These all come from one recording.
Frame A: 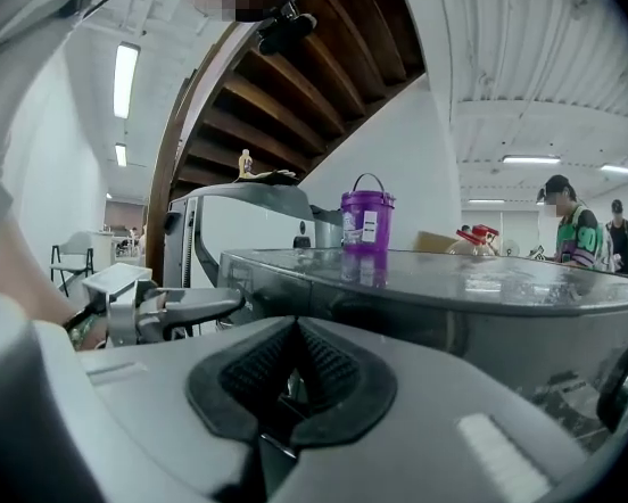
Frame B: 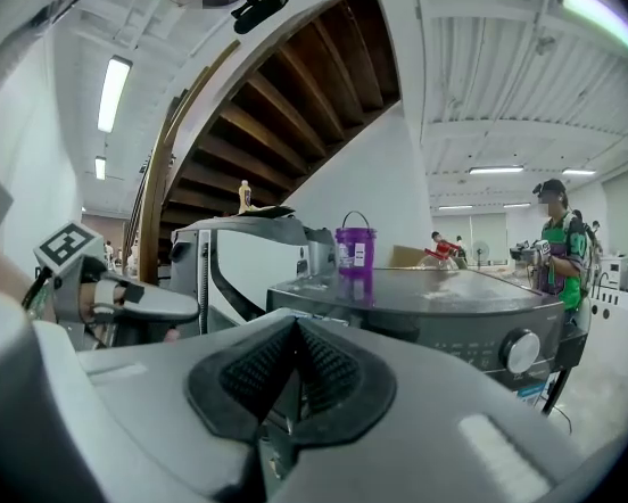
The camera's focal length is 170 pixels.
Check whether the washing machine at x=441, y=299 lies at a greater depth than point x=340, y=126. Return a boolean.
false

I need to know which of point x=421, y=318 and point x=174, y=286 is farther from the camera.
point x=174, y=286

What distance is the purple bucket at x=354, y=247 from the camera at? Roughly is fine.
about 637 millimetres

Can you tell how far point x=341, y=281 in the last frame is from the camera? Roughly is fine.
about 496 millimetres

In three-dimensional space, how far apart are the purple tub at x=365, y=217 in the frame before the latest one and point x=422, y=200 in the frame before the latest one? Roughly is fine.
about 1227 millimetres

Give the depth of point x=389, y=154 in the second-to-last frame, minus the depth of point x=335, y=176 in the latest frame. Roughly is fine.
-392 millimetres

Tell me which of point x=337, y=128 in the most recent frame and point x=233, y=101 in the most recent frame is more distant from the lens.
point x=337, y=128 in the most recent frame

